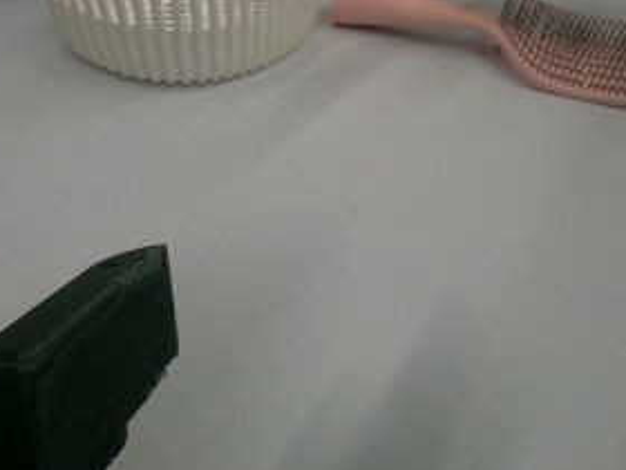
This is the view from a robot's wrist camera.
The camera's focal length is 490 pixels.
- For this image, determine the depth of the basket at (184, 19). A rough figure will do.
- ~0.22 metres
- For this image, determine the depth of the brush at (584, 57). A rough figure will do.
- ~0.31 metres
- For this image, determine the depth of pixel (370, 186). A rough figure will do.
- ~0.22 metres
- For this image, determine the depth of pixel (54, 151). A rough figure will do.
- ~0.22 metres
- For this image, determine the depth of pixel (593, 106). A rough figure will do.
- ~0.28 metres
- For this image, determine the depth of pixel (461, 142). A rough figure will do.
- ~0.25 metres
